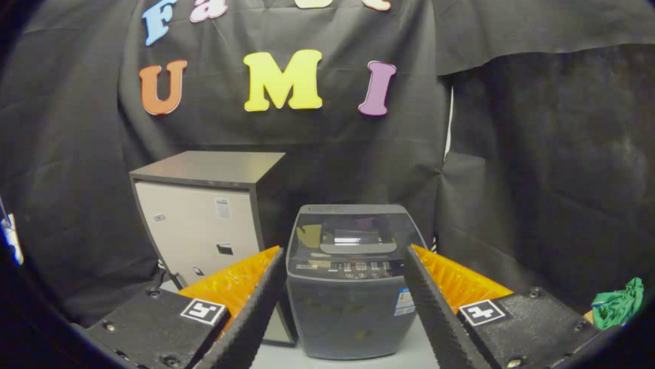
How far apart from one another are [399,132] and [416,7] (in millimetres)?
763

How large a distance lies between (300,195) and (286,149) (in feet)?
0.904

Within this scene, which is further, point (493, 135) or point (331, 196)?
point (331, 196)

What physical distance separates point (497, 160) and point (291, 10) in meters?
1.181

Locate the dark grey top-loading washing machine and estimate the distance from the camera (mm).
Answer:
(351,289), 551 mm

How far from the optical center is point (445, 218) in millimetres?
1056

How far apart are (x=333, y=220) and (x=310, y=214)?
0.086 meters

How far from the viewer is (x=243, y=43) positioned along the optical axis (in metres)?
0.898

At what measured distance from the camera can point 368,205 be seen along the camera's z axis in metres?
0.844

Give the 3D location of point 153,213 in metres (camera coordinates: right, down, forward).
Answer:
(-0.507, 0.115, 0.559)

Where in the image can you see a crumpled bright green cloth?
(619, 304)

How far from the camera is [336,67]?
96.9 centimetres

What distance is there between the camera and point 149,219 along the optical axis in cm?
57.0

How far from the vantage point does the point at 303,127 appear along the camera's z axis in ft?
3.536

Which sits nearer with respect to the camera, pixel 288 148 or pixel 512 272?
pixel 512 272

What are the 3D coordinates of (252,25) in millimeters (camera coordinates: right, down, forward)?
(-385, -846, 865)

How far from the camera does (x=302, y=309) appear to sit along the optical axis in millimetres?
636

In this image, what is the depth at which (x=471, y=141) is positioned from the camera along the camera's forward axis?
2.855 feet

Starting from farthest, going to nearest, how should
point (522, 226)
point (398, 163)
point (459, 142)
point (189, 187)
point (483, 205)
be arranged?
point (398, 163) > point (459, 142) > point (483, 205) > point (522, 226) > point (189, 187)
